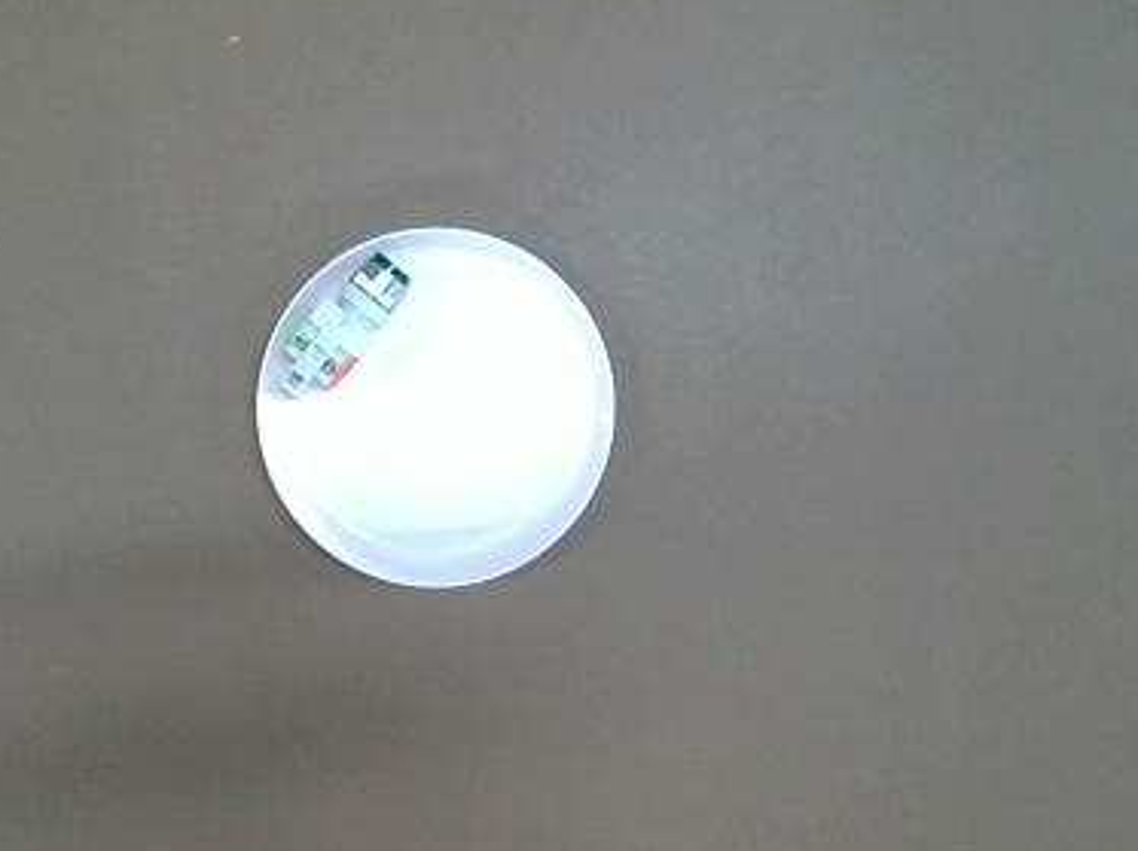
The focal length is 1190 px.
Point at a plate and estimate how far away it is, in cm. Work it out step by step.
Position in the image: (453, 449)
Endpoints: (436, 230), (436, 587)
Apparent size = 587 - 230 = 357 px
True size ~ 18.4 cm
Depth = focal length * true size / apparent size = 1190 * 18.4 / 357 = 61.3 cm
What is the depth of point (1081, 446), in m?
0.619
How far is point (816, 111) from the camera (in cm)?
59.8
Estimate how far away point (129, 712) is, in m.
0.655
